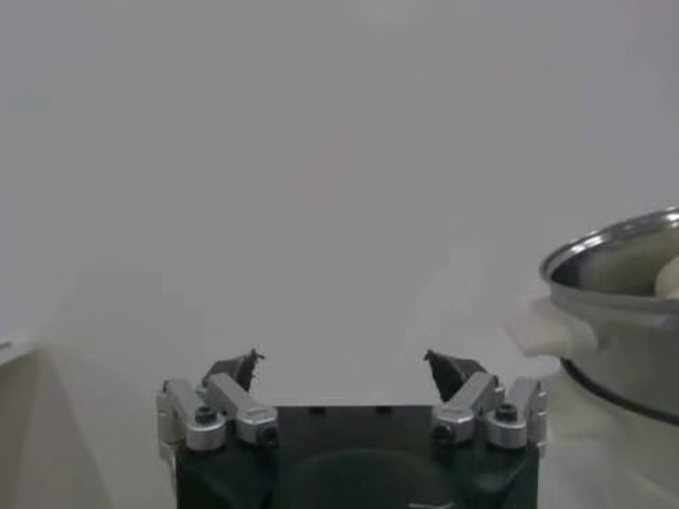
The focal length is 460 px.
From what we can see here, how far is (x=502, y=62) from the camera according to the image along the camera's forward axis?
60.2 centimetres

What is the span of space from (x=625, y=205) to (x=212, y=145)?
561mm

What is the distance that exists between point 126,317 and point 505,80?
0.59 meters

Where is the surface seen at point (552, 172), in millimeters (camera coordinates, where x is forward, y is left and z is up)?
(623, -283, 110)

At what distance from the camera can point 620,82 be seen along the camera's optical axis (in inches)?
24.12

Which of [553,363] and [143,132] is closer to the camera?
[143,132]

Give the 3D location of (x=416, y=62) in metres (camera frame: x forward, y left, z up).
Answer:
(0.596, -0.099, 0.246)

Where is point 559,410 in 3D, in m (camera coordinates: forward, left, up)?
(0.322, -0.153, -0.108)

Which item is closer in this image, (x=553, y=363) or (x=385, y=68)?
(x=385, y=68)

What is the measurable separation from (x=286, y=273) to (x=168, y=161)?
0.21m

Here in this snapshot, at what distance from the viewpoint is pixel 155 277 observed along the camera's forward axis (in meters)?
0.60

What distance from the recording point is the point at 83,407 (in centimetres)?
62.2

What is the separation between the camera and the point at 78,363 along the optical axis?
0.61m

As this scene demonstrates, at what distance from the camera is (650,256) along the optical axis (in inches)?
16.67

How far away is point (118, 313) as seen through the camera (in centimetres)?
60.8

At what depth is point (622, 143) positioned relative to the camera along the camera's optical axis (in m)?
0.62

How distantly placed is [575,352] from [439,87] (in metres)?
0.41

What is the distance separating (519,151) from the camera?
2.026 ft

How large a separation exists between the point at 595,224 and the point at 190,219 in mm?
549

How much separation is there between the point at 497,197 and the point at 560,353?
0.36 meters
